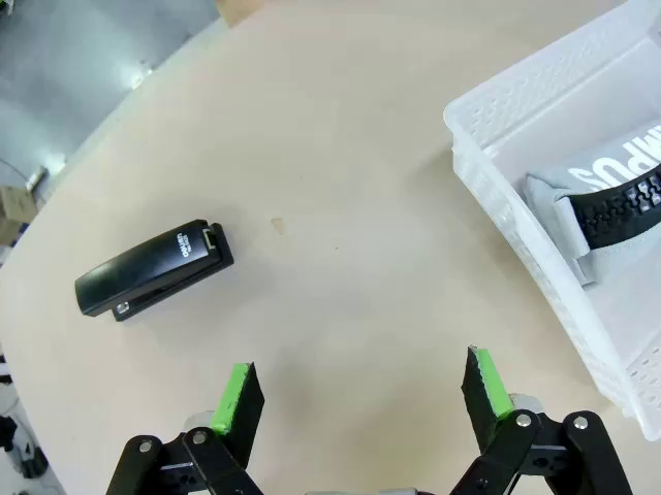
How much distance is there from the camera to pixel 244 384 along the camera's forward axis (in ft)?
0.422

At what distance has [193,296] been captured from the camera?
0.870 feet

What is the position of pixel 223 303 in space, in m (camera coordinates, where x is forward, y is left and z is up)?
(0.260, 0.077, -0.036)

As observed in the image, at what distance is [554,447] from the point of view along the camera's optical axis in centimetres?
8.3

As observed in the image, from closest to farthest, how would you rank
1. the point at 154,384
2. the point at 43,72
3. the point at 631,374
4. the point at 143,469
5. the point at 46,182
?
the point at 143,469 → the point at 631,374 → the point at 154,384 → the point at 43,72 → the point at 46,182

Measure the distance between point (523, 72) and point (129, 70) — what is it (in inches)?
69.79

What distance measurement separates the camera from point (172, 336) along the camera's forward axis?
26.5 cm

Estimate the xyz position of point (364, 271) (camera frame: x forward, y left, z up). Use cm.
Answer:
(24.4, -2.1, -1.2)

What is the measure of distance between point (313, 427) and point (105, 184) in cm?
27.5

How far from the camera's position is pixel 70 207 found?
1.005ft

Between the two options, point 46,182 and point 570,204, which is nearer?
point 570,204

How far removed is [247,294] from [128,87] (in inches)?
66.06

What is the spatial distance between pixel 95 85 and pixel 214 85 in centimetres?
165.4

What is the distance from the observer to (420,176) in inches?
9.64

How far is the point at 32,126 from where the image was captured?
133.0 cm

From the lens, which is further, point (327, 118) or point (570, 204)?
point (327, 118)

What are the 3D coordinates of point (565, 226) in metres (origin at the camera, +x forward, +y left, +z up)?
(0.163, -0.118, 0.014)

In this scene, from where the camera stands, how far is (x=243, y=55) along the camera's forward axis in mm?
288

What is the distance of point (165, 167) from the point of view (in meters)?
0.286

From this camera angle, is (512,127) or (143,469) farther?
(512,127)

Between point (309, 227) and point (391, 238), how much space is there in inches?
2.22

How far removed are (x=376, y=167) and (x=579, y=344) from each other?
0.181 metres

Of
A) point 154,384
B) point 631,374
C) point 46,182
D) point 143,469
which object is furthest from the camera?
point 46,182
